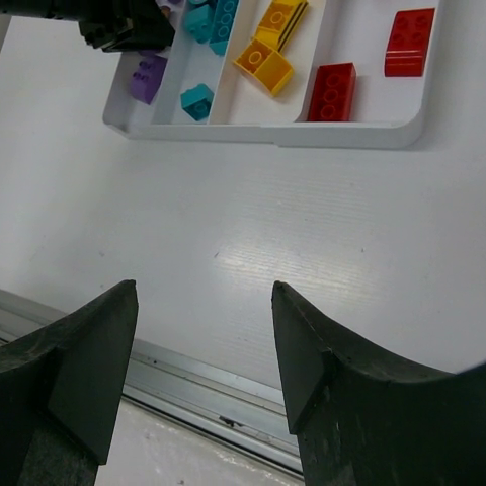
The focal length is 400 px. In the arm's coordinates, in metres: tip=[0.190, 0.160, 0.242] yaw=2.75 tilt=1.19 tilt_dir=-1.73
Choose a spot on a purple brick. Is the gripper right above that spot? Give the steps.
Purple brick: at (147, 78)
Spot straight below the gripper: (346, 321)
Gap right in the image ≈ -0.211 m
Gap up in the image ≈ 0.298 m
Image right, in the arm's axes = (cos(yaw), sin(yaw)) = (cos(2.75), sin(2.75)) = (-0.924, 0.382)
Image up, in the arm's axes = (-sin(yaw), cos(yaw)) = (-0.382, -0.924)
Move = gap right × image right + gap up × image up = -0.211 × (-0.924, 0.382) + 0.298 × (-0.382, -0.924) = (0.081, -0.356) m
New position = tip + move = (0.190, 0.160) + (0.081, -0.356) = (0.271, -0.196) m
Distance to move = √(0.081² + (-0.356)²) = 0.365 m
Lined up (within 0.02 m)? 0.365 ≥ 0.02, so no
